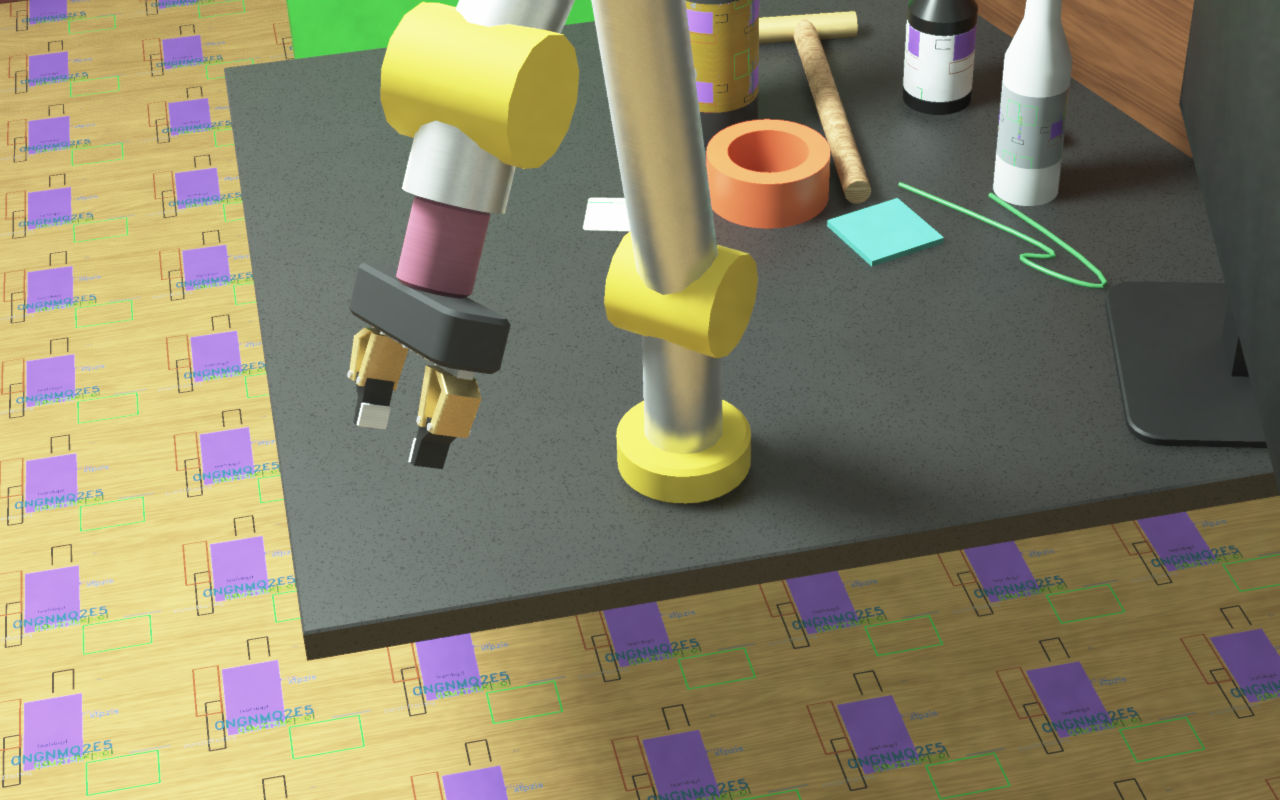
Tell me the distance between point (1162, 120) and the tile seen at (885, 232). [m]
0.33 m
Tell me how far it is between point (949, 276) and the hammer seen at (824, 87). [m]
0.31 m
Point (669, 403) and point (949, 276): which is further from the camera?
point (949, 276)
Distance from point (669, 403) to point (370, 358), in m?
0.37 m
